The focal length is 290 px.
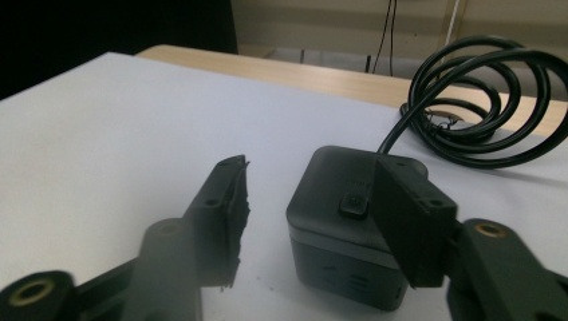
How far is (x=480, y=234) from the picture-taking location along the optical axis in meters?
0.06

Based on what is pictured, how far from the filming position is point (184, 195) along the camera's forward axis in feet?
0.75

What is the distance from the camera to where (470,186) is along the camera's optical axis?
0.21m

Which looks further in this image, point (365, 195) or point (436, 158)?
point (436, 158)

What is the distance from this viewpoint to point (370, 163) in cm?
15.2

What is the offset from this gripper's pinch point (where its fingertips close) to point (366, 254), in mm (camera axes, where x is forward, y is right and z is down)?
(10, 26, 34)

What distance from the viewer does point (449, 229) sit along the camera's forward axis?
0.07 m

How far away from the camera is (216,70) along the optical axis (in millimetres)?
449

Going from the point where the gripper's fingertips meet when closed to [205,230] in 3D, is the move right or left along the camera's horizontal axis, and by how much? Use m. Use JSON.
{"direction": "left", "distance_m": 0.029}

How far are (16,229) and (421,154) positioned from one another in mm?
322

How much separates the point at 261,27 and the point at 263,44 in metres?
0.09

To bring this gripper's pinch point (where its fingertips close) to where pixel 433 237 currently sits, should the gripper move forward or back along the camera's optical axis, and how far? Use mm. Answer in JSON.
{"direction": "back", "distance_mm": 43}

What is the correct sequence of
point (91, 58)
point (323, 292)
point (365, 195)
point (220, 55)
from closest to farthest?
point (365, 195), point (323, 292), point (220, 55), point (91, 58)

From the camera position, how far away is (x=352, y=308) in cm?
15.2

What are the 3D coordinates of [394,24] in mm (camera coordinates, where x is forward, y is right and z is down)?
(1245, 477, -583)

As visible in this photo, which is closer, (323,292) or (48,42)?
(323,292)

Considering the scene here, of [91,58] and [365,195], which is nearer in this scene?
[365,195]

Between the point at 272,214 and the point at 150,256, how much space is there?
0.15 meters

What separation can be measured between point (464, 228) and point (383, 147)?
0.14 meters

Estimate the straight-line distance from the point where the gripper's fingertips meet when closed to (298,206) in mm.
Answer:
27

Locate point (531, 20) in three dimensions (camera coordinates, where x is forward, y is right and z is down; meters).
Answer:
(1.043, 0.891, -0.503)

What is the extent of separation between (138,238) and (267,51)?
1.54 m

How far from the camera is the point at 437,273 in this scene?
0.07m

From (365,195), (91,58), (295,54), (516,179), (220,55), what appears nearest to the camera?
(365,195)

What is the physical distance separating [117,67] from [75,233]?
0.33m

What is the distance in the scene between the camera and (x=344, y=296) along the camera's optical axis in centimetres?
15.5

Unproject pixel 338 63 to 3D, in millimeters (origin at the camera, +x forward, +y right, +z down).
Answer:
(1456, 274, -484)
